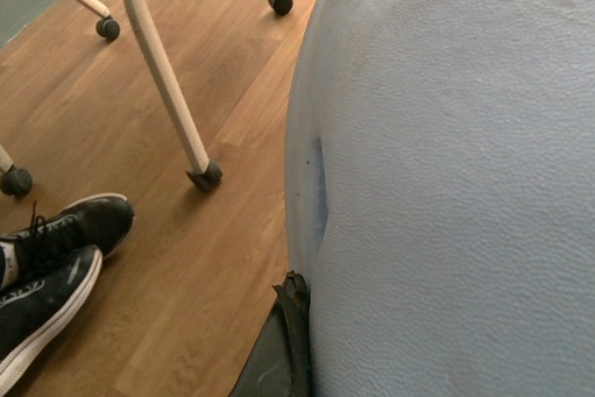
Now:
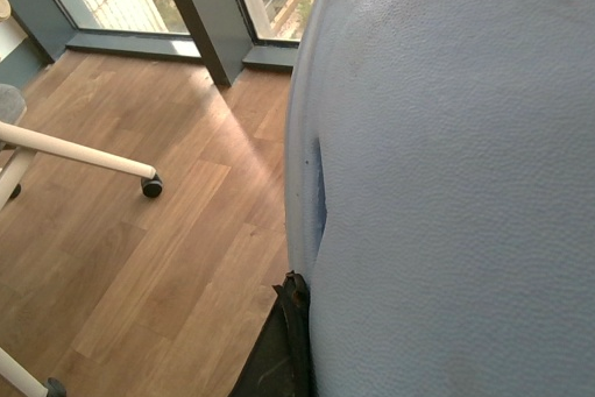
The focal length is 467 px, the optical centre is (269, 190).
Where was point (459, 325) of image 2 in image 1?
on the gripper
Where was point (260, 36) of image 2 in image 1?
hidden
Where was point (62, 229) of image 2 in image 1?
hidden
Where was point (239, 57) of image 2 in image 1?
hidden
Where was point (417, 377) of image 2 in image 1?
on the gripper
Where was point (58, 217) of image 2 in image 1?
hidden
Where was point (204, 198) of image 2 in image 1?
hidden
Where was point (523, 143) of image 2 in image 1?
moved
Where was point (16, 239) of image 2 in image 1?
hidden
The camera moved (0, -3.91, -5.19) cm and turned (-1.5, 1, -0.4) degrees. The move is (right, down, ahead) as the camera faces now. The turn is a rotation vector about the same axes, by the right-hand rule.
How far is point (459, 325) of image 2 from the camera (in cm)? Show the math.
In image 1: it moves with the camera, so can't triangulate
Depth by eye: about 6.3 cm
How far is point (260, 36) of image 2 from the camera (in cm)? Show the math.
In image 1: hidden, so can't triangulate
Depth by eye: about 132.7 cm
